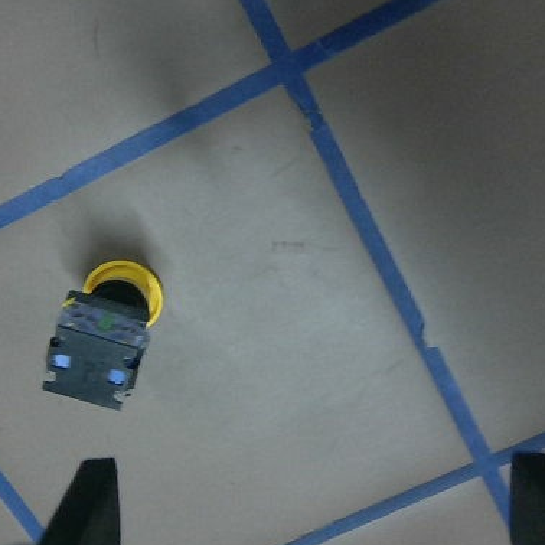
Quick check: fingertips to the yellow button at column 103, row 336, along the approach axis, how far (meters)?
0.104 m

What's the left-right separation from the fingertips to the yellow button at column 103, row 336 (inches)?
left: 2.9 in

